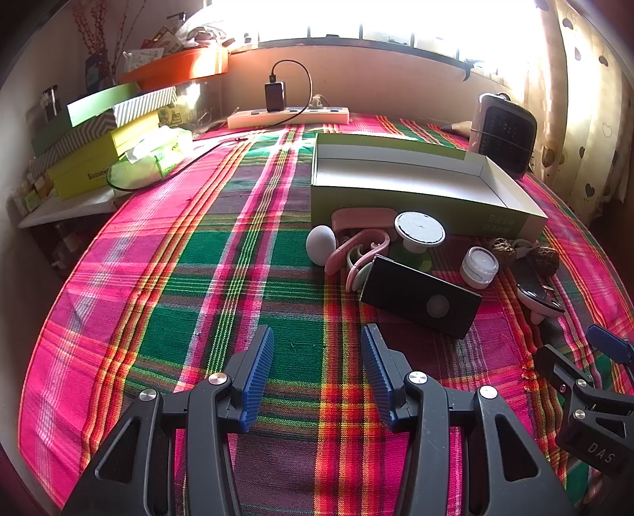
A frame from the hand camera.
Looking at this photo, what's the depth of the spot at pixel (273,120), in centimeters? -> Its depth is about 42.5 centimeters.
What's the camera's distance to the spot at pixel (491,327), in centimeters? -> Around 12.6 centimeters.
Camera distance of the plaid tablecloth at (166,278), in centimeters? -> 15.6 centimeters or so.
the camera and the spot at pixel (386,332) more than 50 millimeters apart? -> Yes
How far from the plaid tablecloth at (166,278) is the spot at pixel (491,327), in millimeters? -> 229 millimeters or so.
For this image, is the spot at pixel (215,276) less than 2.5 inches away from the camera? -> No
